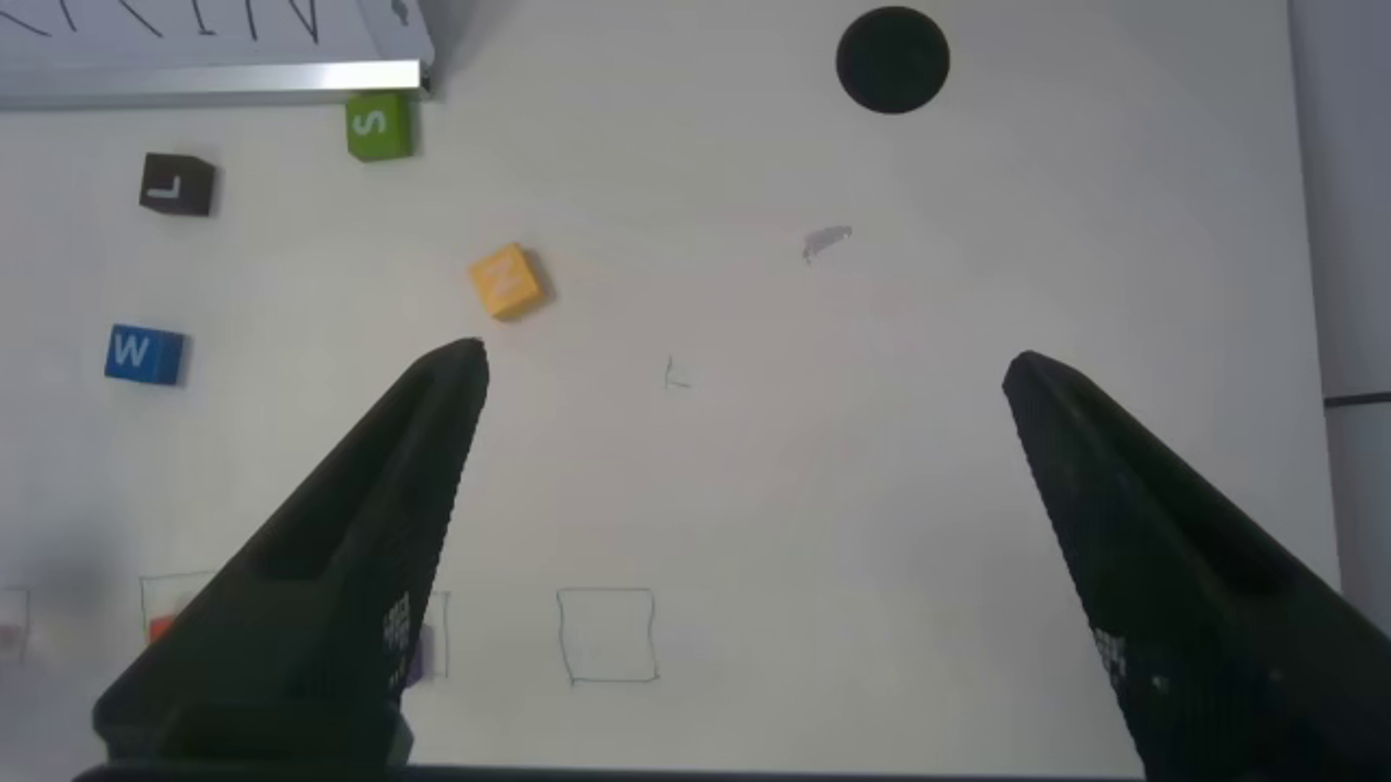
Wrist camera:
Q: Is the square at pixel x=605, y=615's width under 60 millimetres? (Y/N)
A: Y
